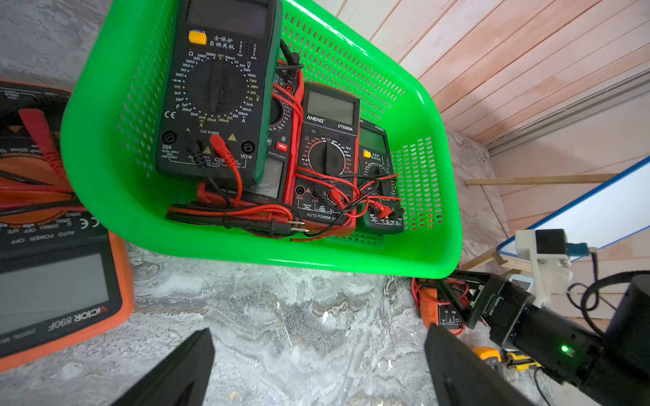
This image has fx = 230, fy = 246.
Give the end-effector-frame move to the green basket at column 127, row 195, all three parts. (Unit: centimetres)
left by 10.8, then up by 3.6, then forward by 5.5
How far left/right must the TCP travel to sit in line with the dark multimeter at column 226, row 40? (Unit: centimetres)
left by 7.5
In camera terms, does the TCP go up or down to point at the dark multimeter at column 226, row 40?
up
Going 10 centimeters along the direction the fingers point: short of the dark multimeter at column 226, row 40 still? Reply YES or NO.
YES
